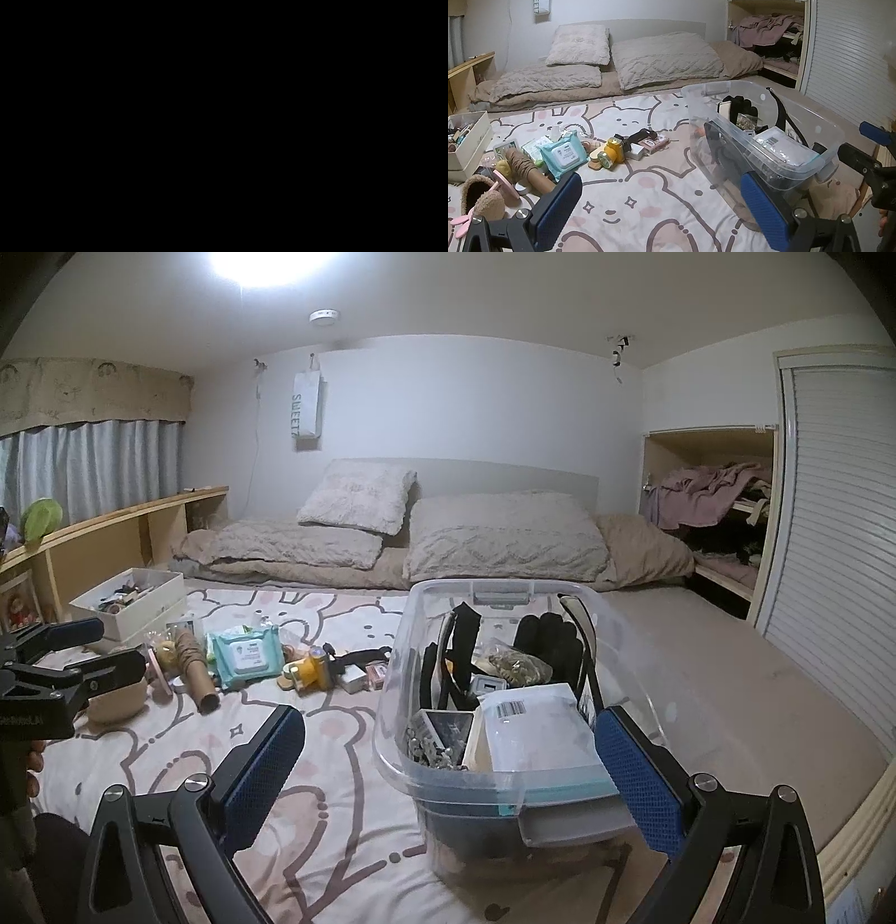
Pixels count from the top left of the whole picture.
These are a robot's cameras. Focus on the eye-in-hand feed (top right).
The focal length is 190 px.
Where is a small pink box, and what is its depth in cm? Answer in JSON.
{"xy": [654, 143], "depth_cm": 59.4}
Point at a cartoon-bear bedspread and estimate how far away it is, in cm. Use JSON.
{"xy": [612, 231], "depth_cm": 32.5}
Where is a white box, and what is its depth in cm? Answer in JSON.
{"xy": [638, 152], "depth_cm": 54.4}
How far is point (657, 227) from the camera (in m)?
0.338
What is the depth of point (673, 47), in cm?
114.4
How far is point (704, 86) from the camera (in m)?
0.519
